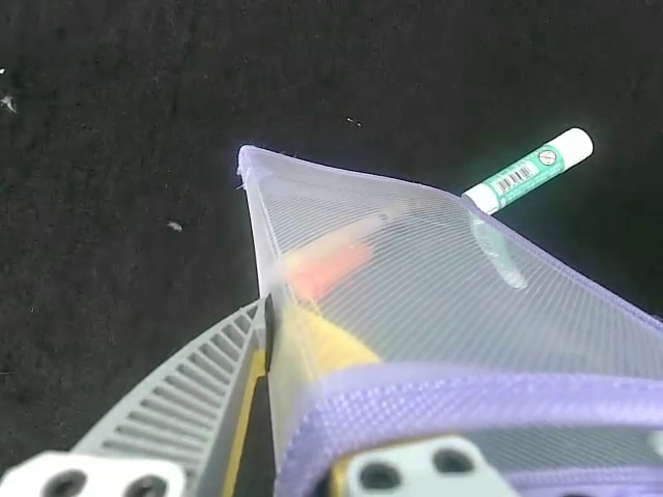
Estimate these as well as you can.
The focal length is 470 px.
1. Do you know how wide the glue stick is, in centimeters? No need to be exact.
Approximately 2cm
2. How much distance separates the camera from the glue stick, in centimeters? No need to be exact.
Approximately 29cm
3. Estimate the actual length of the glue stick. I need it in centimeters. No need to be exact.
Approximately 8cm
